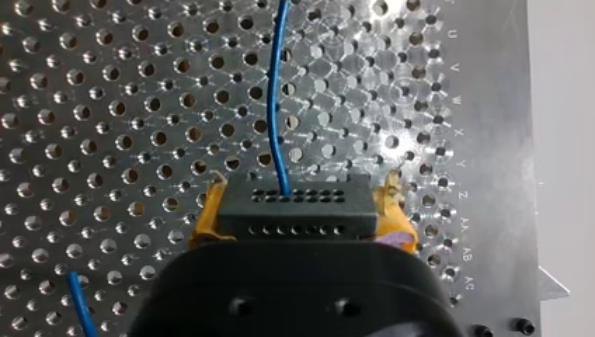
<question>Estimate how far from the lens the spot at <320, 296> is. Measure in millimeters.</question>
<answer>75 millimeters.</answer>
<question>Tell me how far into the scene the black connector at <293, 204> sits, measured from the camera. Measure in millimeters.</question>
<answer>112 millimeters.</answer>
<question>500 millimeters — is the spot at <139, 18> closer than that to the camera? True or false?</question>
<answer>True.</answer>
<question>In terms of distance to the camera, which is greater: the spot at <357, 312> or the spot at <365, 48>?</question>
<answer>The spot at <365, 48>.</answer>
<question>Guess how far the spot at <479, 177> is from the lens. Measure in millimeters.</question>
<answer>282 millimeters.</answer>
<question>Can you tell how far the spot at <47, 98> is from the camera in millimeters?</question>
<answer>251 millimeters.</answer>
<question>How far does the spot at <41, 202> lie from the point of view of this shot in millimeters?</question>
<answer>257 millimeters.</answer>
